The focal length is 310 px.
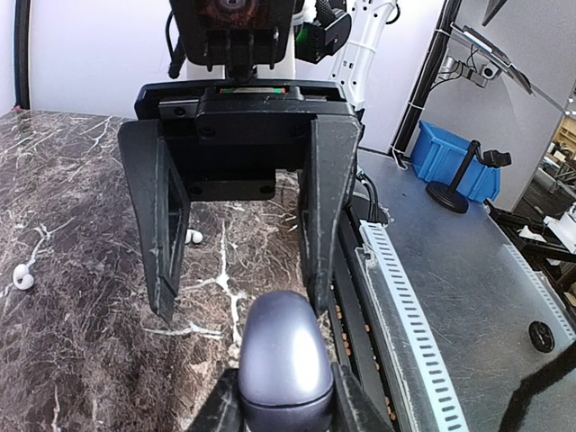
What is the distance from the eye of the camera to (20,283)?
0.751 ft

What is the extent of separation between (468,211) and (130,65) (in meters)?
0.85

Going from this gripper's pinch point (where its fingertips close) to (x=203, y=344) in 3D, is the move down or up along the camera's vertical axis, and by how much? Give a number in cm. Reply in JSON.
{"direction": "down", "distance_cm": 5.7}

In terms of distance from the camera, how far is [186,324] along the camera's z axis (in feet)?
0.86

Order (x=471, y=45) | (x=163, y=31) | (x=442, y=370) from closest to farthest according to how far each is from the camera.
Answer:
(x=442, y=370)
(x=163, y=31)
(x=471, y=45)

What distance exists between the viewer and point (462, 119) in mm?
888

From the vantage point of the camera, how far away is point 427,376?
26.3 cm

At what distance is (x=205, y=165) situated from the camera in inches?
6.28

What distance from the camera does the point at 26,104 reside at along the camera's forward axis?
1.939ft

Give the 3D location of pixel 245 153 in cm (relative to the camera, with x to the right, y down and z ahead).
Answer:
(-1.8, -3.2, 15.4)

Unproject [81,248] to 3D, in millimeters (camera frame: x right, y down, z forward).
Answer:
(-221, 35, 293)

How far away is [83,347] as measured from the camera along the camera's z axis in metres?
0.21

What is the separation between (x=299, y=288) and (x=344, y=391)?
0.857 feet

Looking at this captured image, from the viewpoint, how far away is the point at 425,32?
23.14 inches

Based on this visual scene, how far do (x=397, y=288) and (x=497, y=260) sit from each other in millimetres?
290

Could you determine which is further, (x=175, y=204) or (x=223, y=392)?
(x=175, y=204)

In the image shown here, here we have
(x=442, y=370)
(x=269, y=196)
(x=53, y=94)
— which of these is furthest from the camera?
(x=53, y=94)

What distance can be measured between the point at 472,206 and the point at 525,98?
65.8 centimetres

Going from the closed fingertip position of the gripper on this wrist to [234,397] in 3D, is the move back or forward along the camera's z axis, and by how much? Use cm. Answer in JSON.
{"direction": "back", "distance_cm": 1.7}

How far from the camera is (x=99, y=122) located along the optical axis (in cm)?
55.3

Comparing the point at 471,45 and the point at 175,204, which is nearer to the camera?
the point at 175,204

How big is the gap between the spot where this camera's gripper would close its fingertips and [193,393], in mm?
162

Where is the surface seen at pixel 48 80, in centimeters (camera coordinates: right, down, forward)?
(-59.7, -35.2, 58.3)

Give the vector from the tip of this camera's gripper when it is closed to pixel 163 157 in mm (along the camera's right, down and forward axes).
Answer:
(-50, -78, 25)

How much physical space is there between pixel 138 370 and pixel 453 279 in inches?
16.58

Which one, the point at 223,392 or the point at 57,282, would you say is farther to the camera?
the point at 57,282

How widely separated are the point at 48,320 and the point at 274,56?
0.28 metres
